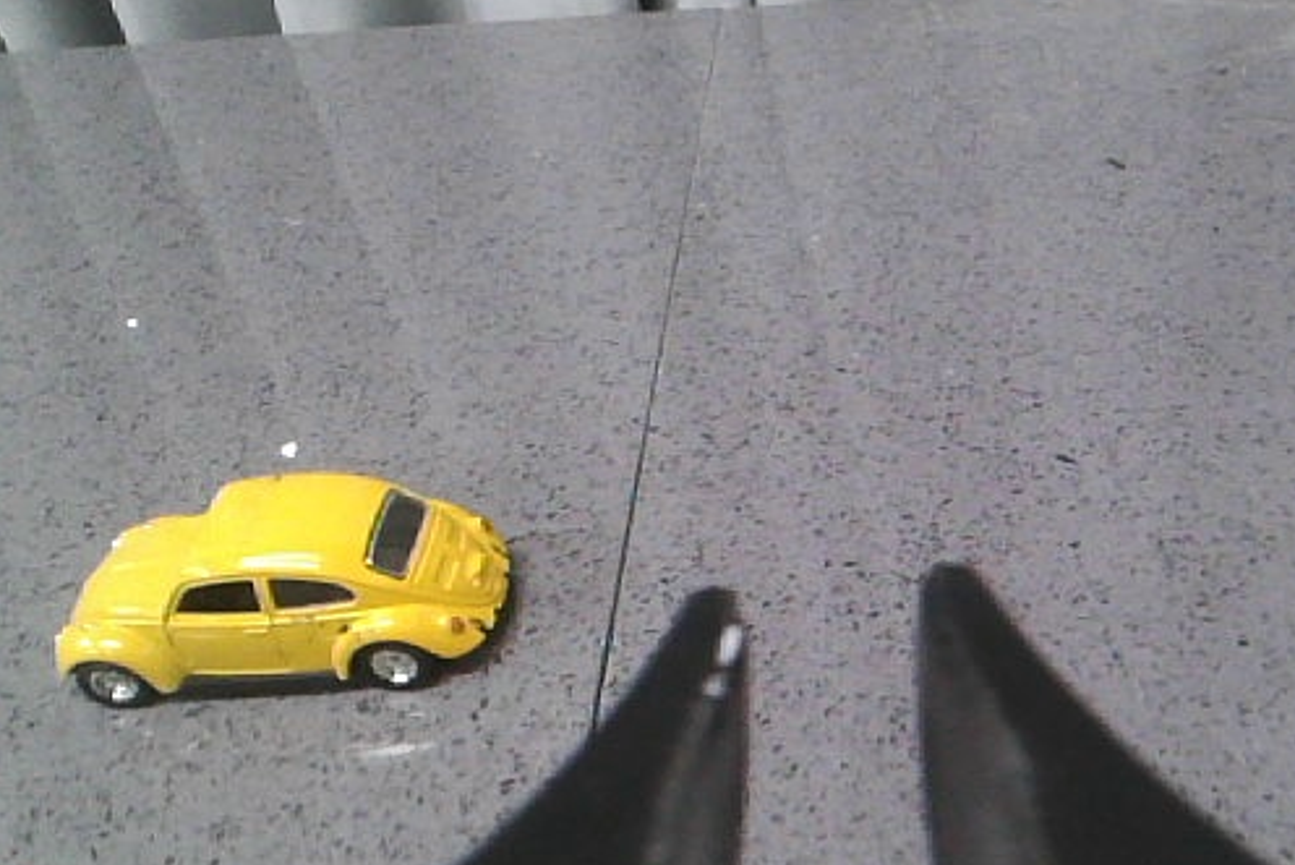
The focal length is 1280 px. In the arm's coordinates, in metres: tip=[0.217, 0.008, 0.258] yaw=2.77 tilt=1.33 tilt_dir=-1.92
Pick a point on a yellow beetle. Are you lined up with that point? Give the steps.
Yellow beetle: at (285, 589)
Going straight down, the gripper lands: below the picture
Gap right in the picture ~ -0.143 m
Gap up in the picture ~ 0.134 m
Picture right, in the arm's axes = (cos(yaw), sin(yaw)) = (cos(2.77), sin(2.77)) = (-0.932, 0.363)
Picture up, in the arm's axes = (-sin(yaw), cos(yaw)) = (-0.363, -0.932)
Move = gap right * picture right + gap up * picture up = -0.143 * (-0.932, 0.363) + 0.134 * (-0.363, -0.932) = (0.085, -0.177) m
Goal = tip + move = (0.217, 0.008) + (0.085, -0.177) = (0.302, -0.169) m
Length of the move = sqrt(0.085**2 + (-0.177)**2) = 0.196 m
Lined up (within 0.02 m)? 0.196 >= 0.02, so no
